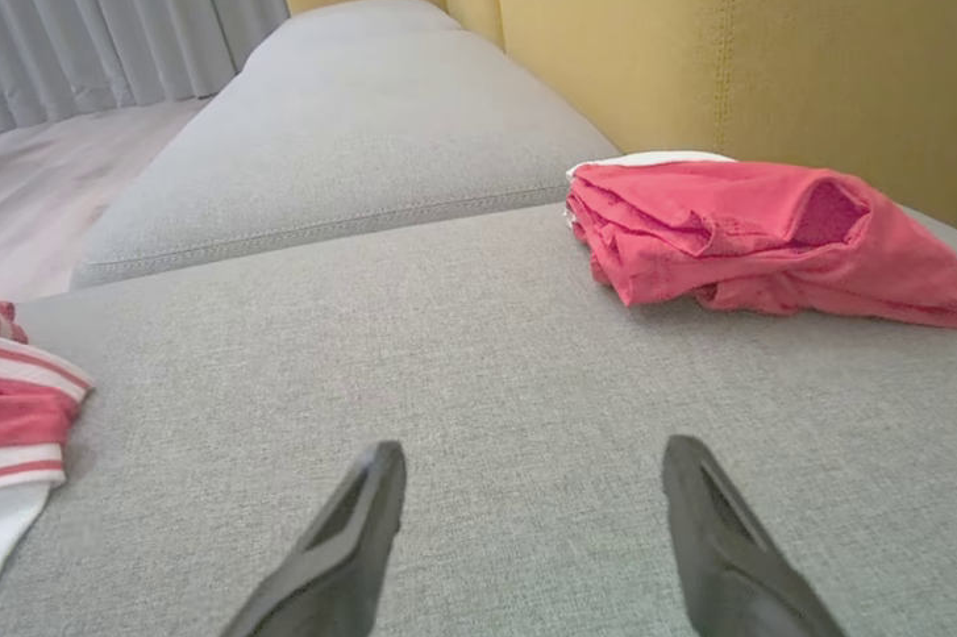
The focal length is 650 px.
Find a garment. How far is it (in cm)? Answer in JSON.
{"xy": [772, 238], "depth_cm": 26.2}
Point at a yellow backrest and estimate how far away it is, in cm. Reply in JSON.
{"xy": [766, 21], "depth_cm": 51.2}
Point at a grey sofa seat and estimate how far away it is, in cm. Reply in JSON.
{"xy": [381, 127], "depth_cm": 68.6}
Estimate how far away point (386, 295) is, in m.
0.329
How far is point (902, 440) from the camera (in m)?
0.223
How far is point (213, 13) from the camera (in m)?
3.032
